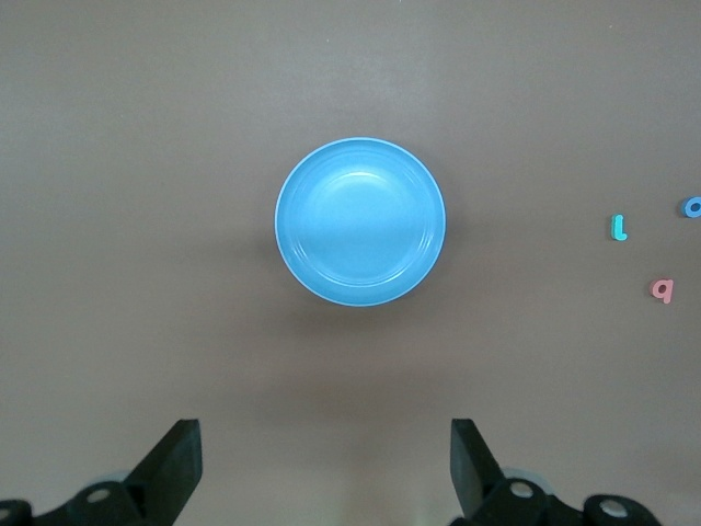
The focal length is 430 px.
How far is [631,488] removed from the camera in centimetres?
61.6

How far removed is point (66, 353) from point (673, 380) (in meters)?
0.813

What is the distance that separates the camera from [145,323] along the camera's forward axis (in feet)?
1.784

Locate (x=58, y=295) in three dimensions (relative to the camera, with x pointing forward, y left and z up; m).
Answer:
(0.533, 0.374, -0.035)

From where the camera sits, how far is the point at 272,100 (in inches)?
18.76

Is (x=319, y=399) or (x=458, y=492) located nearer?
(x=458, y=492)

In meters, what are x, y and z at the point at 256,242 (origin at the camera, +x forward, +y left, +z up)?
(0.518, 0.118, 0.031)

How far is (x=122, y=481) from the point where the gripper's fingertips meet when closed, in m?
0.073

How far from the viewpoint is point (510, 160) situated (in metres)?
0.496

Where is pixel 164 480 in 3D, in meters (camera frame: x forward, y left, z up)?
(0.122, 0.055, -0.062)

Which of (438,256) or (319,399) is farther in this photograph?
(319,399)

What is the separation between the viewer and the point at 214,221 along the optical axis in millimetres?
511

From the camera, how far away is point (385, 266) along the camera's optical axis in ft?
1.704

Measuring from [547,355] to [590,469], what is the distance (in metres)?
0.200

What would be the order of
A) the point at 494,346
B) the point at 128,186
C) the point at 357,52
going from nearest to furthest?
the point at 357,52
the point at 128,186
the point at 494,346

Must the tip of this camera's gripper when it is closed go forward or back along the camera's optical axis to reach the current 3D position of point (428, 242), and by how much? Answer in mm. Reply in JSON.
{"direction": "forward", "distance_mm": 343}

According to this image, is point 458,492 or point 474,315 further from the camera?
point 474,315

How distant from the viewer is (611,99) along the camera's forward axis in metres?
0.479

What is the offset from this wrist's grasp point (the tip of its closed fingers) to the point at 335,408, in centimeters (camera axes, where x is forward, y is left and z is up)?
(41.3, 1.4, -12.9)

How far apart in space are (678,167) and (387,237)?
0.355 metres

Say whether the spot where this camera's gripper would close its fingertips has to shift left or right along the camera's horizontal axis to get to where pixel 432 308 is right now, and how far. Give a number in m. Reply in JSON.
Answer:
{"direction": "right", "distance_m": 0.110}

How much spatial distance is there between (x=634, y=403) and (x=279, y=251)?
524 millimetres

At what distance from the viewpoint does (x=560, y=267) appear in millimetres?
530

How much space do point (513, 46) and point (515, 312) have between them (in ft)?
1.029

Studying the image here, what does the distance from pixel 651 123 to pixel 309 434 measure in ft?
1.894

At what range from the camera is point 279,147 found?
0.490m

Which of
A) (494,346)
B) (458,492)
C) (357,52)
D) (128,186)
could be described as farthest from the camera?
(494,346)
